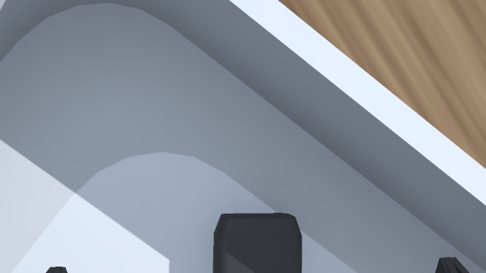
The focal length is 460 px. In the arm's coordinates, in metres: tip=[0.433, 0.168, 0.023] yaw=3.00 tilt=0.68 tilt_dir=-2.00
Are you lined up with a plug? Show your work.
Plug: at (257, 249)
Going straight down, the gripper lands at: (234, 250)
Error right in the image ≈ 0.008 m
Error up in the image ≈ 0.000 m
Image right, in the arm's axes = (cos(yaw), sin(yaw)) = (cos(3.00), sin(3.00)) = (-0.990, 0.141)
Image up, in the arm's axes = (-sin(yaw), cos(yaw)) = (-0.141, -0.990)
Move = error right × image right + error up × image up = 0.008 × (-0.990, 0.141) + 0.000 × (-0.141, -0.990) = (-0.008, 0.001) m
New position = tip + move = (0.433, 0.168) + (-0.008, 0.001) = (0.425, 0.169) m
Distance to move = √((-0.008)² + 0.001²) = 0.008 m
Lined up (within 0.02 m)? 0.008 < 0.02, so yes
